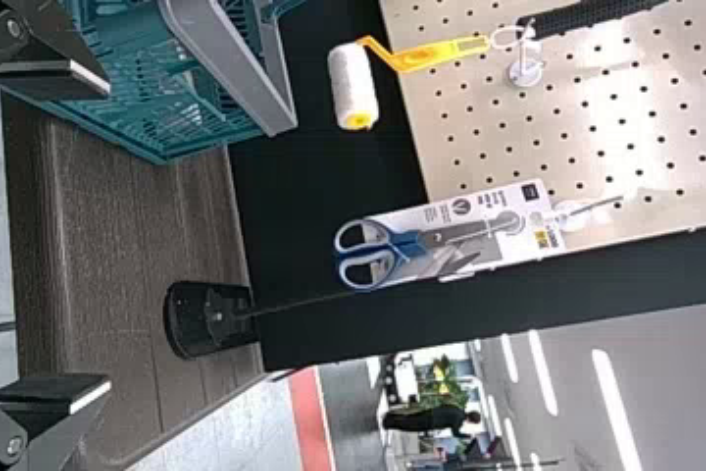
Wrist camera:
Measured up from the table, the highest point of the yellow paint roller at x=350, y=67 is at 34 centimetres.
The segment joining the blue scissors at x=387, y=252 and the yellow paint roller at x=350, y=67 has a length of 19 centimetres.
